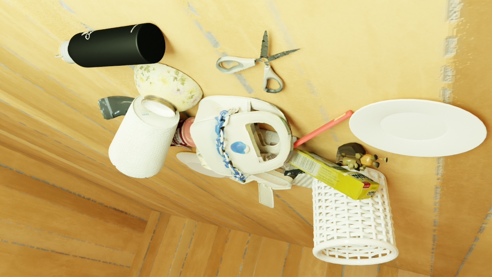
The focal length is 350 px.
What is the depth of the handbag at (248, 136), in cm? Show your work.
Edges: (191, 135), (292, 135)
Actual size across the view ≈ 21.0 cm
Size in pixels = 292 - 191 = 101 px
Depth = focal length · actual size / size in pixels = 350 · 21.0 / 101 = 72.8 cm
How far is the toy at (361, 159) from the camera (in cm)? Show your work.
Edges: (337, 149), (379, 166)
Actual size across the view ≈ 9.3 cm
Size in pixels = √((379 - 337)² + (166 - 149)²) = 45 px
Depth = focal length · actual size / size in pixels = 350 · 9.3 / 45 = 72.3 cm
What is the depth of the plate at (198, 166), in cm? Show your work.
Edges: (176, 154), (225, 176)
Actual size across the view ≈ 18.9 cm
Size in pixels = √((225 - 176)² + (176 - 154)²) = 54 px
Depth = focal length · actual size / size in pixels = 350 · 18.9 / 54 = 122.5 cm
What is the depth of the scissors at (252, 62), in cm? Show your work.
Edges: (218, 59), (282, 88)
Actual size across the view ≈ 11.2 cm
Size in pixels = √((282 - 218)² + (88 - 59)²) = 70 px
Depth = focal length · actual size / size in pixels = 350 · 11.2 / 70 = 56.0 cm
